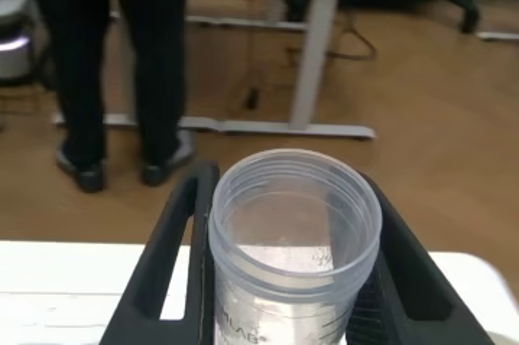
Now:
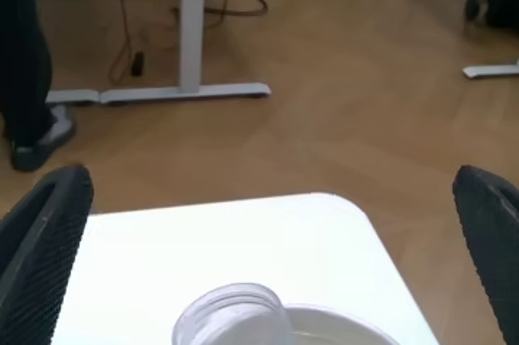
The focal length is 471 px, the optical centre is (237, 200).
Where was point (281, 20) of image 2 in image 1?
[389, 67]
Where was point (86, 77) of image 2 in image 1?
[206, 106]
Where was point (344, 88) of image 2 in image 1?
[448, 139]
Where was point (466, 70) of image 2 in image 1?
out of view
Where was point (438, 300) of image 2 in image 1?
out of view
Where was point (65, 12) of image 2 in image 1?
[191, 45]
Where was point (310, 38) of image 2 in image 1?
[416, 86]
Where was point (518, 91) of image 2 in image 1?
out of view
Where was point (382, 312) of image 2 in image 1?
out of view
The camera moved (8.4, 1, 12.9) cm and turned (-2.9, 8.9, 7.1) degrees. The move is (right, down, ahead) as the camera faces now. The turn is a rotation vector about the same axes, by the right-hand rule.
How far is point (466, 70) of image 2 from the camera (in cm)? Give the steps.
Same point in image 1: out of view, so can't triangulate
Depth ≈ 195.6 cm
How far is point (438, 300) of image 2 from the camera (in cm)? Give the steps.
Same point in image 1: out of view, so can't triangulate
Depth ≈ 114.6 cm
